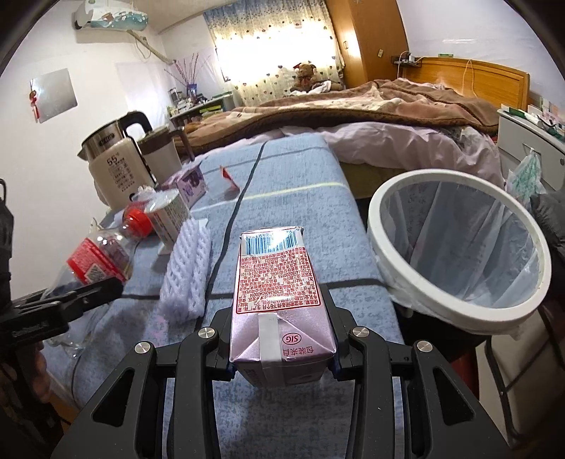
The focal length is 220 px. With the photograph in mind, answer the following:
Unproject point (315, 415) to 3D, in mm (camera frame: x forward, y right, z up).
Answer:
(91, 19, -99)

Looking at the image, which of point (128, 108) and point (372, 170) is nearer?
point (372, 170)

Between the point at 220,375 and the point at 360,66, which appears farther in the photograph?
the point at 360,66

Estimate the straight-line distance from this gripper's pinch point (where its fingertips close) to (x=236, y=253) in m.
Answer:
0.097

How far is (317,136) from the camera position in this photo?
1.490 feet

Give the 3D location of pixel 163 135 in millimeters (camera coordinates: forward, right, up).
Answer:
(393, -260, 226)

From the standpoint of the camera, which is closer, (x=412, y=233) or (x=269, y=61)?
(x=412, y=233)

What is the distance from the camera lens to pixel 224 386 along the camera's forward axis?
0.114 meters

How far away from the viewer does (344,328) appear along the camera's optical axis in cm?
8.0

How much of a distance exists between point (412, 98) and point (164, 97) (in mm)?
2543

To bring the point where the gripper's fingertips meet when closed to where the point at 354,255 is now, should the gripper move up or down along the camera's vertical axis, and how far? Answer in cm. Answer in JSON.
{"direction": "up", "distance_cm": 2.2}

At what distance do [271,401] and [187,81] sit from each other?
3123 millimetres

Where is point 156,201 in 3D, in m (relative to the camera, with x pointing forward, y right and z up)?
(0.222, -0.145, 0.042)

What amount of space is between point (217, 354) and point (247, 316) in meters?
0.019

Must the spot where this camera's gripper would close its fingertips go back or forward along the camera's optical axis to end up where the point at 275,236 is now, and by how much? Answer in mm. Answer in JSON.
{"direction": "back", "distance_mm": 22}

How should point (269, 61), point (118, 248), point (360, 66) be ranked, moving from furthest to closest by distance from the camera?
point (269, 61), point (360, 66), point (118, 248)

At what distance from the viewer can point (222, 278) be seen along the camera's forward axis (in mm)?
190

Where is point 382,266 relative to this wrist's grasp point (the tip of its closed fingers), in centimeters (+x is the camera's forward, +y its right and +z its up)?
(3.6, 8.2, 1.3)

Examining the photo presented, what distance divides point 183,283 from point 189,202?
0.606 feet

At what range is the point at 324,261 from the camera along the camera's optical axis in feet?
0.582

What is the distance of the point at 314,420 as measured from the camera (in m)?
0.089

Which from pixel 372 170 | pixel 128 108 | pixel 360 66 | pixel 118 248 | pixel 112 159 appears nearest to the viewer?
pixel 118 248

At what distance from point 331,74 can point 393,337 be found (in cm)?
287.5

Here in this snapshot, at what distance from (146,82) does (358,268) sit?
8.871 feet

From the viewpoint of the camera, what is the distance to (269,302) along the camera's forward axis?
0.269 feet

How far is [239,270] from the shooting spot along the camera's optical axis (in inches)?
3.78

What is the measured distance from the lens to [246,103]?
7.682ft
